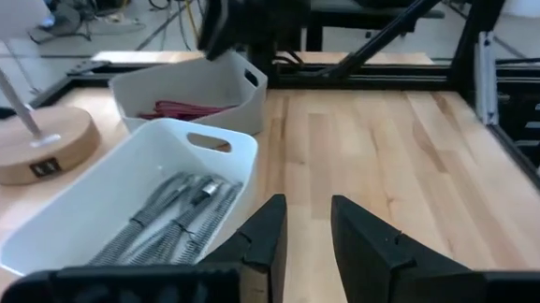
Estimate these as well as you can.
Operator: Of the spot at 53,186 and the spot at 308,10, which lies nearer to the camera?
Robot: I'd say the spot at 308,10.
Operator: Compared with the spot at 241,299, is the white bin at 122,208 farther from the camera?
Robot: yes
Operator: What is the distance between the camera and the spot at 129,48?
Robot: Close to 3066 millimetres.
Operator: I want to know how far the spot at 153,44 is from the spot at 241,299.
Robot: approx 3439 millimetres
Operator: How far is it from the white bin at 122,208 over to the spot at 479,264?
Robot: That's roughly 363 millimetres.
